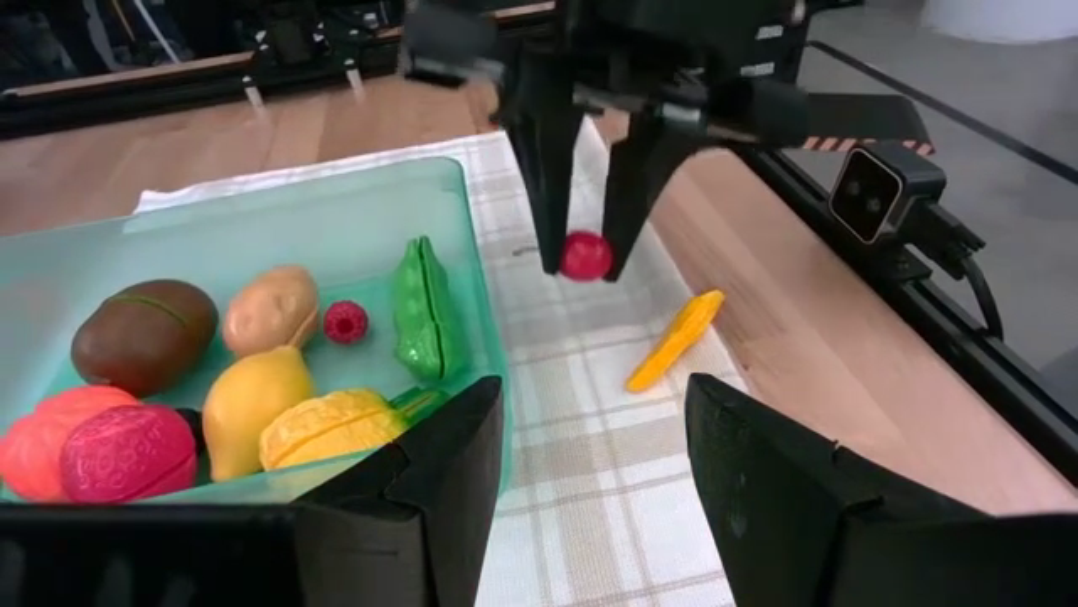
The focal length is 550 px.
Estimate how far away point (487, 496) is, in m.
0.094
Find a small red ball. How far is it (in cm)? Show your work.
Pixel: (587, 257)
Opposite edges: (563, 253), (613, 260)
Span in pixels = sqrt((613 - 563)**2 + (260 - 253)**2) = 50 px
Physical span ~ 2.4 cm
Depth = focal length * physical span / span in pixels = 550 * 2.4 / 50 = 26.4 cm
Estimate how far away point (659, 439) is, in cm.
23.5
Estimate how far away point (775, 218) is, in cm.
35.2
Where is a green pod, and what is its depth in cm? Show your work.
Pixel: (418, 309)
Opposite edges: (393, 320), (451, 302)
Span in pixels = sqrt((451 - 393)**2 + (320 - 302)**2) = 61 px
Physical span ~ 2.9 cm
Depth = focal length * physical span / span in pixels = 550 * 2.9 / 61 = 26.1 cm
